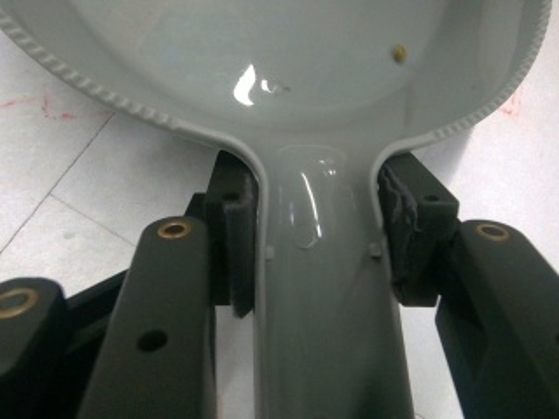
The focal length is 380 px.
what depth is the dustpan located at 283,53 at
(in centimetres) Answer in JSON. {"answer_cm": 11.7}
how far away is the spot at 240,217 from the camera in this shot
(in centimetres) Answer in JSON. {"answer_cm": 7.8}
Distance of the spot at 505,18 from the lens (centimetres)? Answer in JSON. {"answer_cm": 11.7}
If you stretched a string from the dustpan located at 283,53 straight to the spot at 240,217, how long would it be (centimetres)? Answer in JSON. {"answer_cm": 6.4}
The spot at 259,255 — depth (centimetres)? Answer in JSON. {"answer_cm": 8.4}
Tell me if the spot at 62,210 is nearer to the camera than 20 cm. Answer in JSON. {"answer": true}
